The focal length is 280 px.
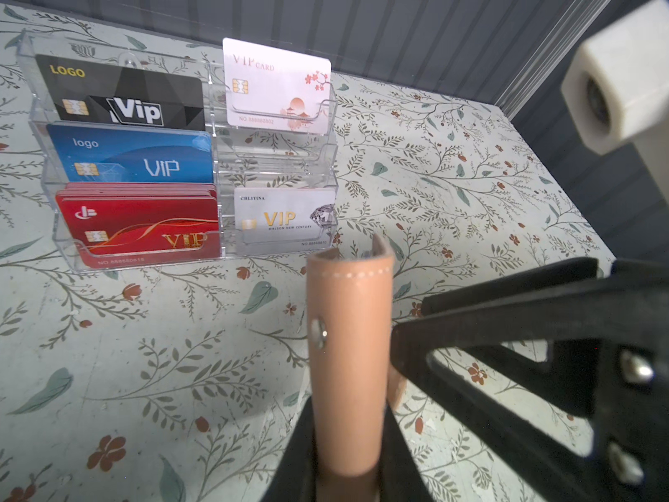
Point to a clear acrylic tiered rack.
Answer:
(274, 160)

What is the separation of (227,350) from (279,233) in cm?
9.7

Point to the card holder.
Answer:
[349,347]

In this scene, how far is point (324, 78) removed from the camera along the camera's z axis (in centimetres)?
24.5

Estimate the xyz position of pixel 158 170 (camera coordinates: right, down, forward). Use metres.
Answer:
(-0.127, -0.054, 0.208)

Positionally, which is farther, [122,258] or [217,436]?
[122,258]

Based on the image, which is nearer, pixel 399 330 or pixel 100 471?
pixel 399 330

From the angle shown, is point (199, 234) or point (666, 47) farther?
point (199, 234)

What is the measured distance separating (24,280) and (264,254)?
158 mm

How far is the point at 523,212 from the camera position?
1.395 feet

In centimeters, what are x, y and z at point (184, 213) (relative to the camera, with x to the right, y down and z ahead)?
(-10.7, -2.5, 20.6)

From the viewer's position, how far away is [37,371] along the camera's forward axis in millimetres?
174

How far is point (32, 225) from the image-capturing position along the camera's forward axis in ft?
0.70

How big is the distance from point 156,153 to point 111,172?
32mm

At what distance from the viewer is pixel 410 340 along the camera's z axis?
0.339 ft

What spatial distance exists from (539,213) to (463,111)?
0.24 metres

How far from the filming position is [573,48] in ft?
1.75

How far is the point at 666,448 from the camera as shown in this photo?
0.06m

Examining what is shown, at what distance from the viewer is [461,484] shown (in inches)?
8.21
